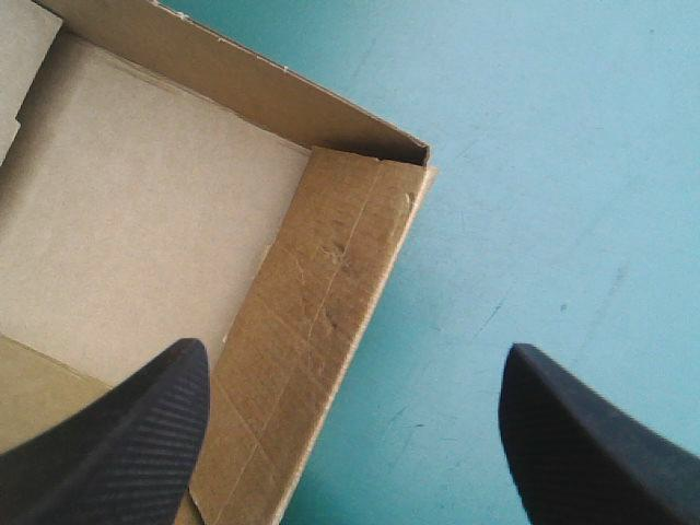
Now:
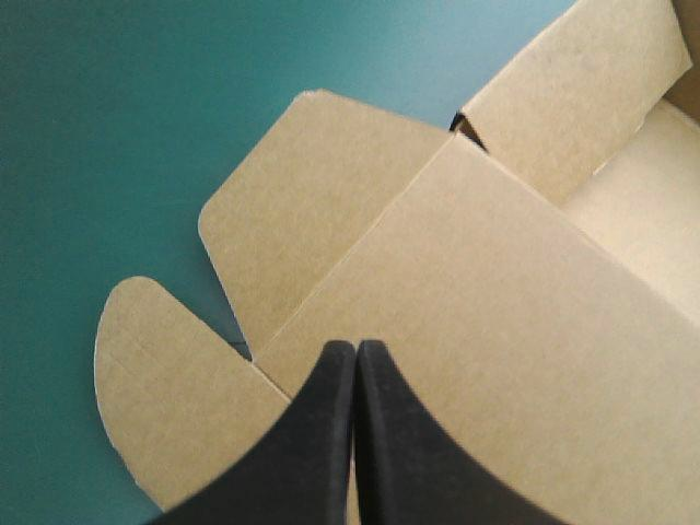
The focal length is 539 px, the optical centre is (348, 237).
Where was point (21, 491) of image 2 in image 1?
out of view
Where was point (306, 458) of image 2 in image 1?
on the gripper
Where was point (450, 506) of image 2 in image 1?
on the gripper
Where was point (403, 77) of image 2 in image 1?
[485, 75]
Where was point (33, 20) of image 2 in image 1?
out of view
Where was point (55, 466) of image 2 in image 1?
out of view
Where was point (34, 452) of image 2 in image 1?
out of view
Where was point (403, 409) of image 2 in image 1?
on the gripper
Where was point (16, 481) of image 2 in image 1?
out of view
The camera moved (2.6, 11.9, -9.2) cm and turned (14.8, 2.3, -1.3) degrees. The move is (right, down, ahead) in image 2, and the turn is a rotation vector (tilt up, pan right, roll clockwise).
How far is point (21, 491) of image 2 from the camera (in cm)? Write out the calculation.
Same point in image 1: out of view, so can't triangulate
Estimated depth ≈ 32.6 cm
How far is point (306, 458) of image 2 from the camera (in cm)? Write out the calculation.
Same point in image 1: it moves with the camera, so can't triangulate
Estimated depth ≈ 7.4 cm
